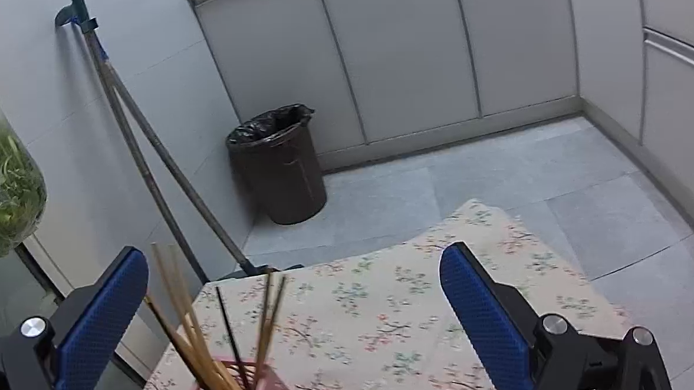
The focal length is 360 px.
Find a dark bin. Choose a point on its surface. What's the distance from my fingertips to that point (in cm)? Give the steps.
Where the fingertips would meet: at (297, 248), depth ≈ 12.9 cm
Dark bin: at (273, 151), depth ≈ 99.0 cm
Forward = object depth - fingertip depth = 99.0 - 12.9 = 86.1 cm
Right of the fingertips ≈ -5.9 cm
Down from the fingertips ≈ -3.0 cm
Total distance = √(forward² + right² + down²) = √(86.1² + (-5.9)² + (-3.0)²) = 86.4 cm
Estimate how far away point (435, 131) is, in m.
1.16
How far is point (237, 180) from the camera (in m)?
1.15
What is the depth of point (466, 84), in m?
1.06
